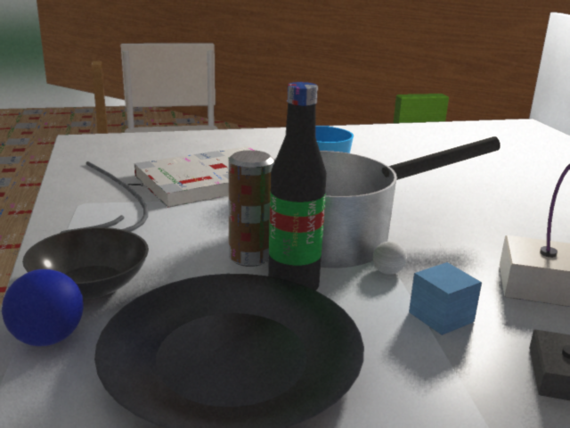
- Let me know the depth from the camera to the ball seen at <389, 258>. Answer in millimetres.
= 722
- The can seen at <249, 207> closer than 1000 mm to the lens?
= yep
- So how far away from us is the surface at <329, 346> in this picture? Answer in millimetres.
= 590
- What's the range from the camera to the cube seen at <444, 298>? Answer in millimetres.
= 618
